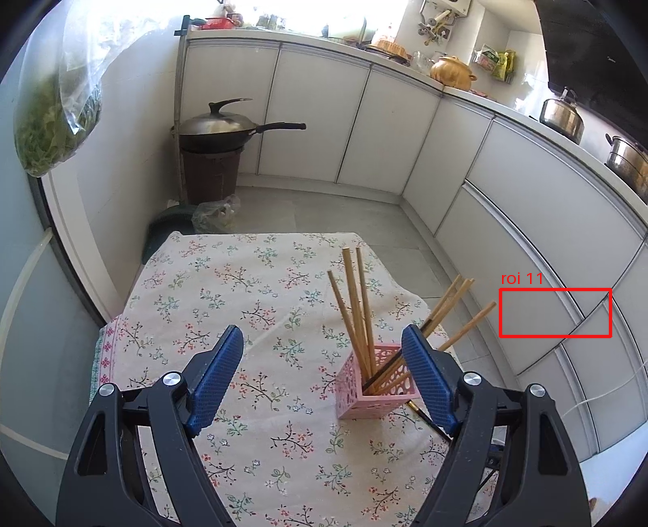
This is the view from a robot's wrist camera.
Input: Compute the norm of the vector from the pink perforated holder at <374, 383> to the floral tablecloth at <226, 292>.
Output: 27.7 centimeters.
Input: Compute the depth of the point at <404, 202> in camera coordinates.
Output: 137.0 centimeters.
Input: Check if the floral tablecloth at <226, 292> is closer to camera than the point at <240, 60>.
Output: Yes.
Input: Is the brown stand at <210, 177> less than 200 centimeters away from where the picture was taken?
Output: Yes.
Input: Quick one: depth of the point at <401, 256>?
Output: 108.3 centimeters.
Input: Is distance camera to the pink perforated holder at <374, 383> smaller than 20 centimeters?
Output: No.
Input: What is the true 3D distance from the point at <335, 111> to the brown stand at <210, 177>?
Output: 61.7 centimeters.
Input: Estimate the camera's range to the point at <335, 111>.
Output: 97.4 centimeters.
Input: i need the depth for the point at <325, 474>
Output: 23.6 centimeters.
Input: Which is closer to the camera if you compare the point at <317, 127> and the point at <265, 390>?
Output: The point at <265, 390>.
